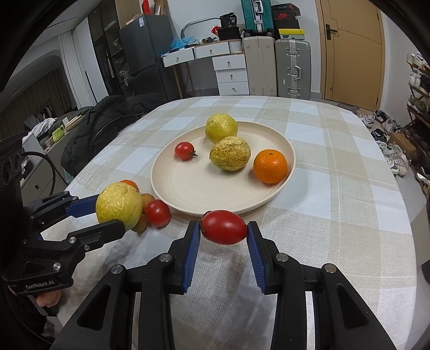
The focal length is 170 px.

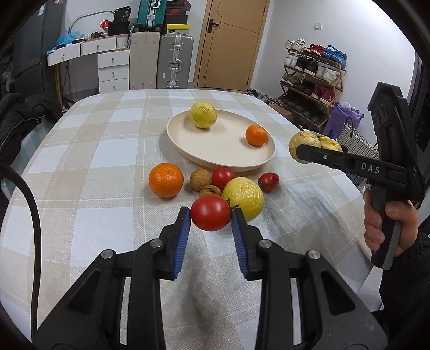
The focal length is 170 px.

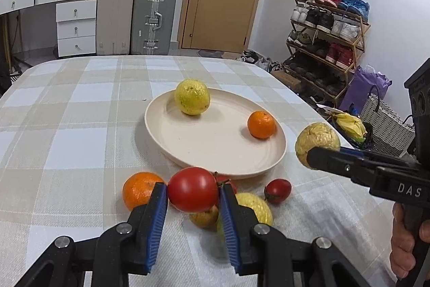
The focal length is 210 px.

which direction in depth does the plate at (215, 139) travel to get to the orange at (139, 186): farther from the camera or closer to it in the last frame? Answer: Closer
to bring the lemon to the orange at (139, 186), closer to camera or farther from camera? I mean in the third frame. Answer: Closer
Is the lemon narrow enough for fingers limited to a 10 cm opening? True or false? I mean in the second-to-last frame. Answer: True
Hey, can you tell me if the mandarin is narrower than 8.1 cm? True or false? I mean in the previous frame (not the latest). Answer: True
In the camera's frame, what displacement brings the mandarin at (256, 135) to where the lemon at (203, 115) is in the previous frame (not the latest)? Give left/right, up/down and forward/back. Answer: 11.6 cm left, 4.4 cm up and 0.1 cm back
